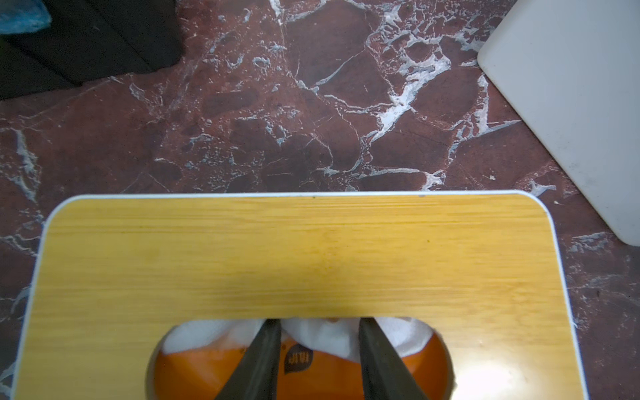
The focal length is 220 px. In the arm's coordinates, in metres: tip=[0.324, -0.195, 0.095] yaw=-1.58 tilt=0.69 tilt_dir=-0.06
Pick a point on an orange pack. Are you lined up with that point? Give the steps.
Orange pack: at (332, 377)
Spot straight below the gripper: (319, 325)
Offset right in the picture ~ 0.005 m
Offset up in the picture ~ -0.020 m
Picture right, in the arm's axes = (cos(yaw), sin(yaw)) = (cos(-1.58), sin(-1.58)) = (-0.009, -1.000)
Picture up, in the arm's axes = (-sin(yaw), cos(yaw)) = (1.000, -0.009)
Move = offset right * picture right + offset up * picture up = 0.005 * (-0.009, -1.000) + (-0.020) * (1.000, -0.009) = (-0.020, -0.005) m
Goal = tip + move = (0.324, -0.195) + (-0.020, -0.005) = (0.304, -0.200) m
Length of the move = sqrt((-0.020)**2 + (-0.005)**2) = 0.021 m
Lined up (within 0.02 m)? 0.021 >= 0.02, so no
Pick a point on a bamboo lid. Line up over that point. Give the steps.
Bamboo lid: at (297, 249)
Spot straight below the gripper: (319, 325)
Offset right in the picture ~ -0.009 m
Offset up in the picture ~ 0.030 m
Picture right, in the arm's axes = (cos(yaw), sin(yaw)) = (cos(-1.58), sin(-1.58)) = (-0.009, -1.000)
Picture up, in the arm's axes = (-sin(yaw), cos(yaw)) = (1.000, -0.009)
Move = offset right * picture right + offset up * picture up = -0.009 * (-0.009, -1.000) + 0.030 * (1.000, -0.009) = (0.030, 0.009) m
Goal = tip + move = (0.324, -0.195) + (0.030, 0.009) = (0.354, -0.186) m
Length of the move = sqrt(0.030**2 + 0.009**2) = 0.031 m
Lined up already (within 0.02 m)? 0.031 >= 0.02, so no
